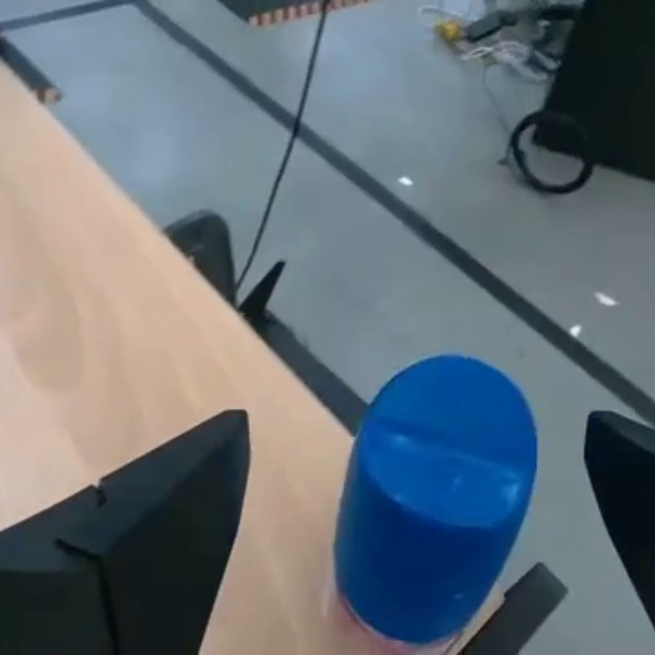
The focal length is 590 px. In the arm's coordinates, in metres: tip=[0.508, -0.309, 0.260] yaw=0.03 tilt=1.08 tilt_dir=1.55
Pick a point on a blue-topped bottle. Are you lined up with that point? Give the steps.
Blue-topped bottle: at (437, 477)
Spot straight below the gripper: (415, 470)
Error right in the picture ≈ 0.004 m
Error up in the picture ≈ -0.001 m
Picture right, in the arm's axes = (cos(yaw), sin(yaw)) = (cos(0.03), sin(0.03)) = (1.000, 0.030)
Picture up, in the arm's axes = (-sin(yaw), cos(yaw)) = (-0.030, 1.000)
Move = error right × picture right + error up × picture up = 0.004 × (1.000, 0.030) + (-0.001) × (-0.030, 1.000) = (0.004, -0.001) m
New position = tip + move = (0.508, -0.309) + (0.004, -0.001) = (0.512, -0.310) m
Length of the move = √(0.004² + (-0.001)²) = 0.004 m
Lined up (within 0.02 m)? 0.004 < 0.02, so yes
